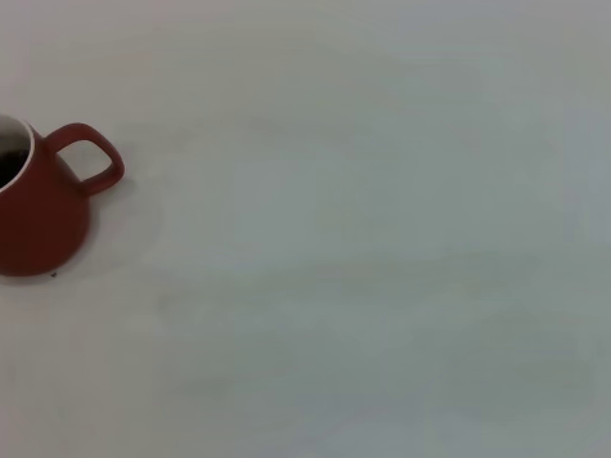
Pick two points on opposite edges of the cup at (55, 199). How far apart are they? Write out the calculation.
True span ≈ 9.8 cm
Edge pixels: (55, 130), (55, 268)
Apparent span = 268 - 130 = 138 px
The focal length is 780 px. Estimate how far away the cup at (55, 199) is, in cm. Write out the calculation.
Distance = focal length · true span / apparent span = 780 · 9.8 / 138 = 55.4 cm
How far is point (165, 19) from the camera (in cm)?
69.9
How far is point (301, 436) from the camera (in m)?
0.507
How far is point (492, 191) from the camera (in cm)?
59.7
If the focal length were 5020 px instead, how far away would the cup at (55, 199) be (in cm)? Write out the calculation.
Distance = focal length · true span / apparent span = 5020 · 9.8 / 138 = 356.5 cm
